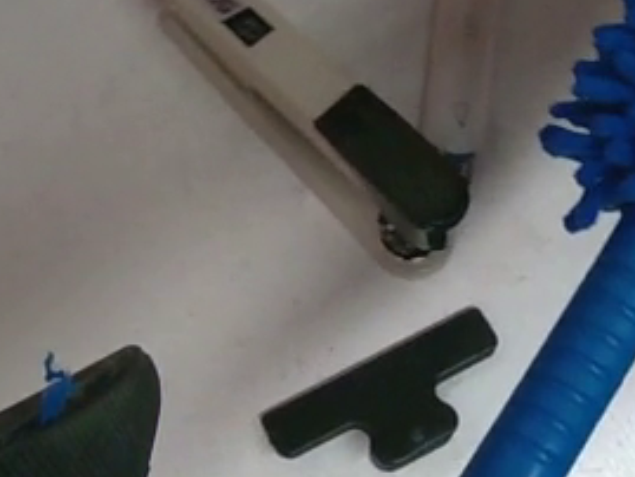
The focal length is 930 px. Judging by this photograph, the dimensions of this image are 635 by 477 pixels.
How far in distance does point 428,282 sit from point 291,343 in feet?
0.205

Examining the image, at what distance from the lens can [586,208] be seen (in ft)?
0.845

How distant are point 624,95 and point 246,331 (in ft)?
0.623

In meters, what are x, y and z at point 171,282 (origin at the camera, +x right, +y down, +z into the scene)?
(-0.057, 0.018, 0.382)

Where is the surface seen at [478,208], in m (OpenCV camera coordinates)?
(0.070, -0.013, 0.398)

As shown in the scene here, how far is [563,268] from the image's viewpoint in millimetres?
396

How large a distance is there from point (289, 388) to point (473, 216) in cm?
10.7

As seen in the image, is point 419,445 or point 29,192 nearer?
point 419,445

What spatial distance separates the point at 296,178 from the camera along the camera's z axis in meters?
0.394

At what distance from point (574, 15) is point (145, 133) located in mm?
199

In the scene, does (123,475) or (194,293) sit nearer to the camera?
(123,475)

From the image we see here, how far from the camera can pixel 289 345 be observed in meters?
0.381

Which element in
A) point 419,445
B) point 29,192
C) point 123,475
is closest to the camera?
point 123,475

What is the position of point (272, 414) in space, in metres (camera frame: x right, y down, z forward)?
(-0.017, 0.069, 0.371)

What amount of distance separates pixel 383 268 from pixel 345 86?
8.1 cm

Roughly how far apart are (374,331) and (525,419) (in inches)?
6.07

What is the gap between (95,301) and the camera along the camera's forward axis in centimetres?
37.8

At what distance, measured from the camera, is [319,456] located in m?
0.374

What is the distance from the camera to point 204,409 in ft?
1.226

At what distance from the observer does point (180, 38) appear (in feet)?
1.301

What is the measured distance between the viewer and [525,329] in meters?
0.390

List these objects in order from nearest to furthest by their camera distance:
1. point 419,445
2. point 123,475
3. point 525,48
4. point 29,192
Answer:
point 123,475
point 419,445
point 29,192
point 525,48

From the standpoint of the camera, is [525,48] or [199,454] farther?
[525,48]
